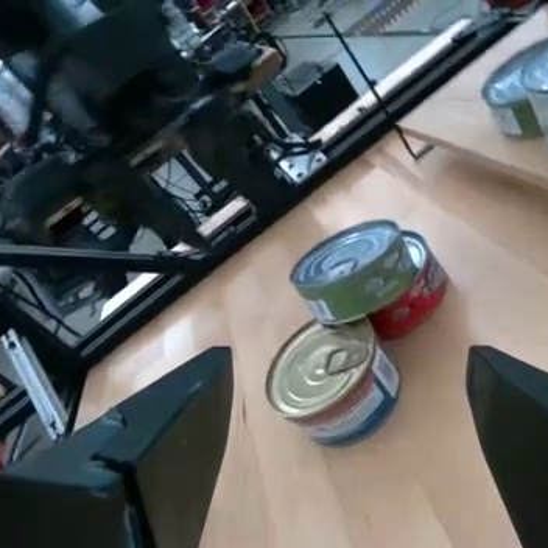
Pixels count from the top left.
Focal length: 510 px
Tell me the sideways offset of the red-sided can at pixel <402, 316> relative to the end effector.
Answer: Right by 5.7 centimetres
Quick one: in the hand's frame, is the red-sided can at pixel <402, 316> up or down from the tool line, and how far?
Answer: Down by 9.6 centimetres
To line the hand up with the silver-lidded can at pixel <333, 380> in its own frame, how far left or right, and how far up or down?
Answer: Right by 0.6 centimetres; down by 11.6 centimetres
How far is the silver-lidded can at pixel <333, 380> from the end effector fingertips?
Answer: About 21.4 centimetres
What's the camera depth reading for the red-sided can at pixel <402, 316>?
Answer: About 36.1 centimetres
